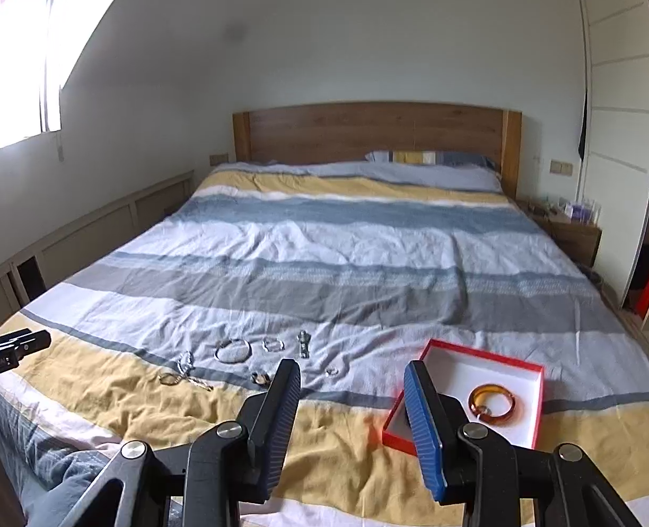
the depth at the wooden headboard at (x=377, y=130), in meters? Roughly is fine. 1.85 m
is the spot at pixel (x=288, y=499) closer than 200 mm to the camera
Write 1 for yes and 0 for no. 0
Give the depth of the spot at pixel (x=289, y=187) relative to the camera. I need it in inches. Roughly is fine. 65 in
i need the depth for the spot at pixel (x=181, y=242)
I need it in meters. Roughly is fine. 1.13 m
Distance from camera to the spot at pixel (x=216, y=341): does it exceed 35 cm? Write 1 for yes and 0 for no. 1
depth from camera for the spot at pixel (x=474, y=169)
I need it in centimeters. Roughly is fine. 158 cm
